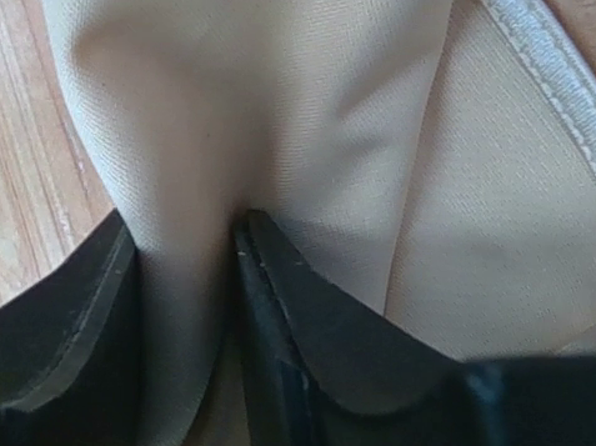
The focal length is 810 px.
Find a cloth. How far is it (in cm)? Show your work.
Location: (320, 68)
Edge pixels: (81, 137), (581, 62)
Apparent size = sqrt((581 - 81)**2 + (137 - 62)**2) = 506 px
True size ~ 7.6 cm
Depth = focal length * true size / apparent size = 810 * 7.6 / 506 = 12.2 cm
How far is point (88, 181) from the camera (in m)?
0.185
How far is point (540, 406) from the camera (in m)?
0.033
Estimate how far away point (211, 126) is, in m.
0.128
